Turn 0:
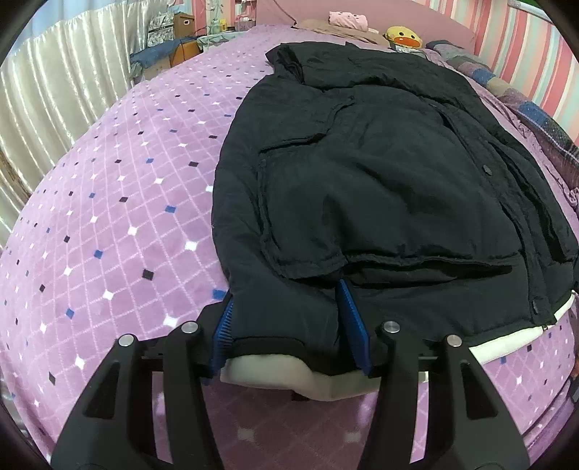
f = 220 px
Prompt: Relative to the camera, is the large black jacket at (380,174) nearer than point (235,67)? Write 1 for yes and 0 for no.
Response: 1

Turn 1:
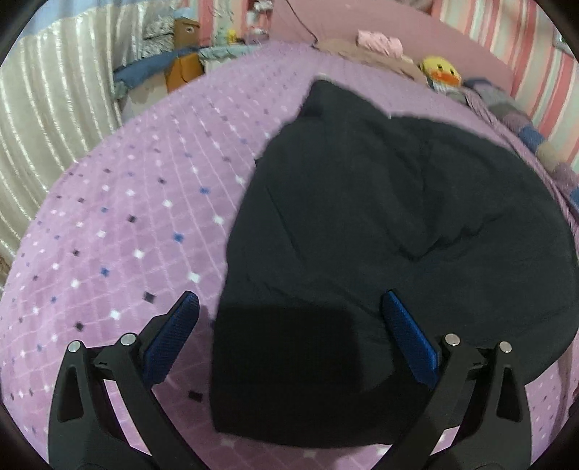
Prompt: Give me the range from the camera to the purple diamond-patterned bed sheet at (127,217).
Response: 15.2 cm.

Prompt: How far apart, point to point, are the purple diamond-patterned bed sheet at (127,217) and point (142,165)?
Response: 7.3 cm.

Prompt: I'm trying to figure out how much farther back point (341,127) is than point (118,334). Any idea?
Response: 4.0 cm.

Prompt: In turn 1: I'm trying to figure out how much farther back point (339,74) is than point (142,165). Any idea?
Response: 34.6 cm.

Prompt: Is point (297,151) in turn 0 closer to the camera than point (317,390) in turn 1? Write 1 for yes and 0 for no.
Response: 0

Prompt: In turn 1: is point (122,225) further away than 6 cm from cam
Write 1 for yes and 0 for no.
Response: 1

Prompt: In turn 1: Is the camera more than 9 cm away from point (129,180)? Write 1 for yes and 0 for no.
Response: 1

